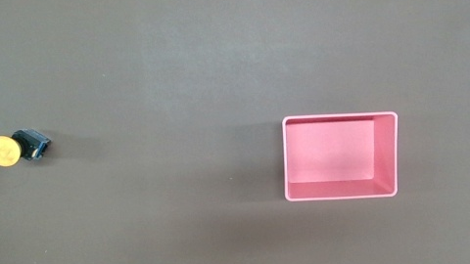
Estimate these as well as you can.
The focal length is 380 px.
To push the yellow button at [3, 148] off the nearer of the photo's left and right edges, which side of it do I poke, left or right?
right
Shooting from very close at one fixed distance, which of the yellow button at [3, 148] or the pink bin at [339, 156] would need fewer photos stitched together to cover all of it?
the yellow button
